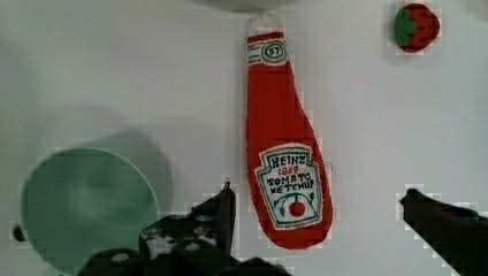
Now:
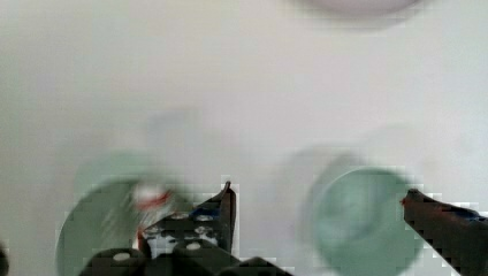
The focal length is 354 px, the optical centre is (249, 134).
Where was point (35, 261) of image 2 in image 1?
hidden
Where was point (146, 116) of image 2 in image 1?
[394, 114]
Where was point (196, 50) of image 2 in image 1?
[470, 66]
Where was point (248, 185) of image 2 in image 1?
hidden
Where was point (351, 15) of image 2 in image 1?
out of view
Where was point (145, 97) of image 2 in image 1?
[401, 93]
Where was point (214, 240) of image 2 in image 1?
on the gripper
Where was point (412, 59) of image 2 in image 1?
out of view
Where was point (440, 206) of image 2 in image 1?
on the gripper
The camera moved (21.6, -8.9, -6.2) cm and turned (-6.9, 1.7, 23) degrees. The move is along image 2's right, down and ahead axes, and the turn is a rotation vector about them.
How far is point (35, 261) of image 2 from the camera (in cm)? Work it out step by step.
Match in image 1: hidden, so can't triangulate
Estimated depth ≈ 40.6 cm
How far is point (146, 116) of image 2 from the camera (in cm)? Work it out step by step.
Match in image 1: (394, 114)
Lens distortion: small
With the camera's turn undone = (394, 114) rotated by (6.9, -1.7, -23) degrees = (357, 18)
Shift in x = 357 - 146 = 211 px
Pixels from centre = 357 - 249 = 108 px
Depth = (focal length × move right - pixels from centre × move ahead) / shift = (354 × 21.6 - 108 × (-6.2)) / 211 = (7646.4 - (-669.6)) / 211 = 8316 / 211 = 39.4 cm
